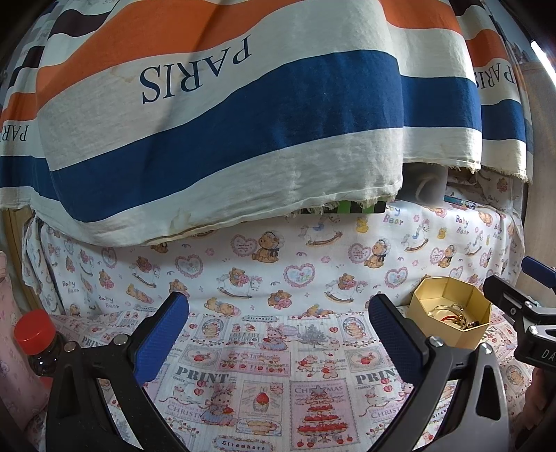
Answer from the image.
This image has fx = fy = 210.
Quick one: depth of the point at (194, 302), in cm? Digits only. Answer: 25.9
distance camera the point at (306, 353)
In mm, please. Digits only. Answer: 200
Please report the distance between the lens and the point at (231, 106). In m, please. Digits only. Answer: 0.144
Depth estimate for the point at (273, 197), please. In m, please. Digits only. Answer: 0.149
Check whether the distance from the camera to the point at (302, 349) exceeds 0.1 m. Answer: yes
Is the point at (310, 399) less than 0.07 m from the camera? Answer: no
